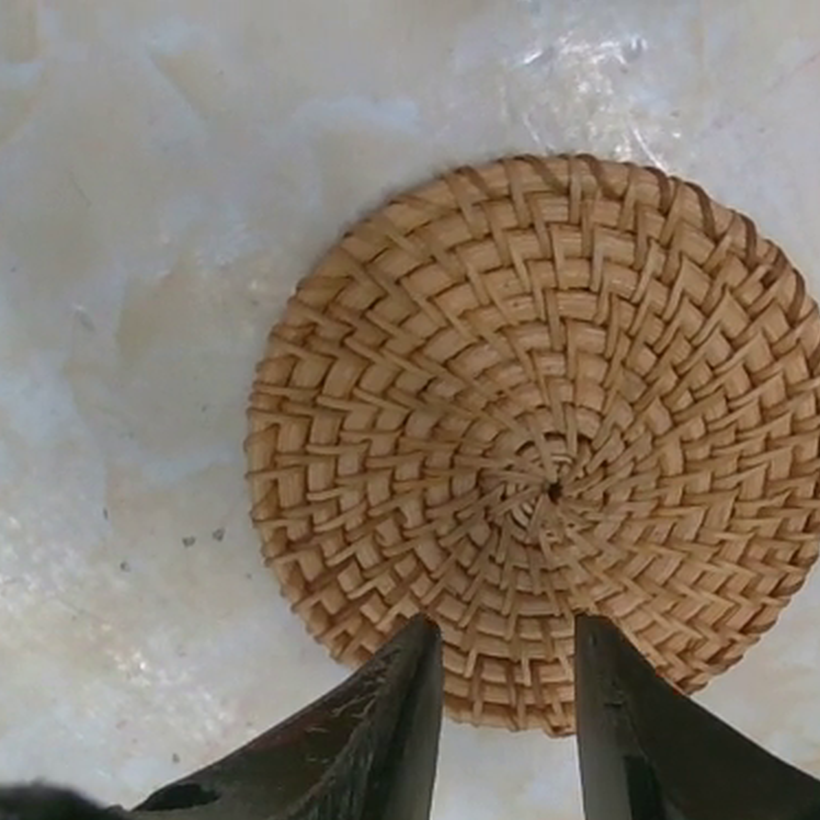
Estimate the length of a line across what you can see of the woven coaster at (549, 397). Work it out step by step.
Actual span: about 10.6 cm
Edges: (285, 311), (810, 564)
Span in pixels = sqrt((810 - 285)^2 + (564 - 311)^2) = 583 px
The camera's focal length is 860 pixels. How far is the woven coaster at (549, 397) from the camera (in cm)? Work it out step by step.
Distance = focal length * actual span / span in pixels = 860 * 10.6 / 583 = 15.6 cm
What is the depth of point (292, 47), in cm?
12.8
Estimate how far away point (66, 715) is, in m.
0.165
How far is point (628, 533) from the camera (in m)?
0.161
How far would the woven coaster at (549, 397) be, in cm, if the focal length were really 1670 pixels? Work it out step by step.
Distance = focal length * actual span / span in pixels = 1670 * 10.6 / 583 = 30.4 cm
